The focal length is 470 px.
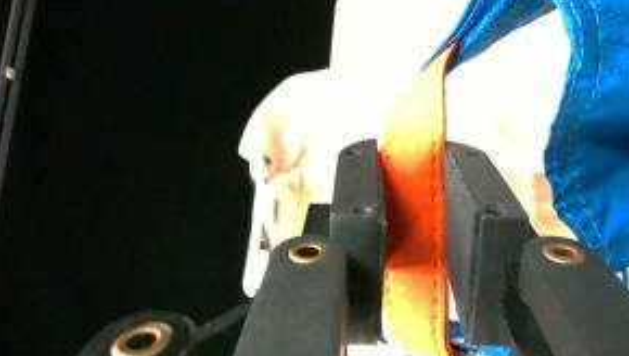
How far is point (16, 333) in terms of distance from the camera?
1109mm

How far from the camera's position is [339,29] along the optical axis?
70.1 centimetres

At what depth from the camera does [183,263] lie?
4.260ft

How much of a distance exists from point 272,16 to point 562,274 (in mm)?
1521

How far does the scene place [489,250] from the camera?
74mm

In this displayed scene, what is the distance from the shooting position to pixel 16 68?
43.31 inches

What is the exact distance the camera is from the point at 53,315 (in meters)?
1.145

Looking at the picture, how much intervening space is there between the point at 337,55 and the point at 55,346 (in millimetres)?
939

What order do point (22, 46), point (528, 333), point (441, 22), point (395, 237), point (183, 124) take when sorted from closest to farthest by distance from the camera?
point (528, 333)
point (395, 237)
point (441, 22)
point (22, 46)
point (183, 124)

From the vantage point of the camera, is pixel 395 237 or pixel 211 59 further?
pixel 211 59

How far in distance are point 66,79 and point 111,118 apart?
0.131 m

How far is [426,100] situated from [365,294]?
53mm

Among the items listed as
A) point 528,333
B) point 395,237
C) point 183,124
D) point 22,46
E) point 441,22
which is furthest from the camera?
point 183,124

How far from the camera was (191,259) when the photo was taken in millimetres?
1312

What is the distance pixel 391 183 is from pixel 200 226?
126.4cm

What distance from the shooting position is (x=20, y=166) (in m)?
1.114

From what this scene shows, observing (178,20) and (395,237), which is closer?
(395,237)

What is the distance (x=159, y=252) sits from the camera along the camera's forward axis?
1.270 meters

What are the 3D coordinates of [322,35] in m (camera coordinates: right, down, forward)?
(0.029, -0.482, 1.578)

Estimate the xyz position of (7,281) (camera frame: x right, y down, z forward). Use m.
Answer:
(-0.650, 0.218, 1.100)

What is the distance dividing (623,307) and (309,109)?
208mm

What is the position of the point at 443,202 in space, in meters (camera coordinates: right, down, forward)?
(0.027, 0.005, 0.097)

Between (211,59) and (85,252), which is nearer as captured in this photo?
(85,252)
